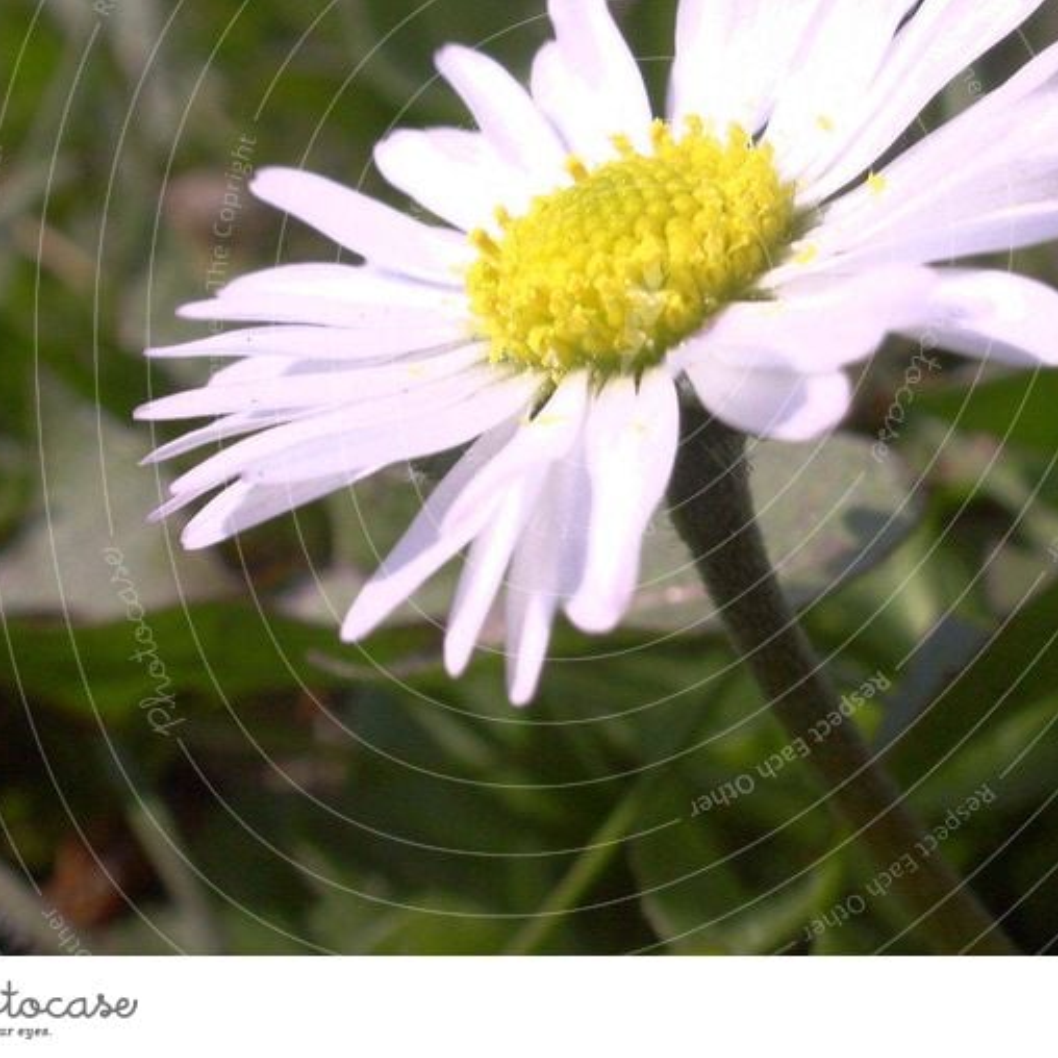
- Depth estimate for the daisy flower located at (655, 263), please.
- About 2.5 inches
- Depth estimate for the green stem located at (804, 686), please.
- About 2.5 inches
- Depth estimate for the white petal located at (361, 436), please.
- About 2.4 inches
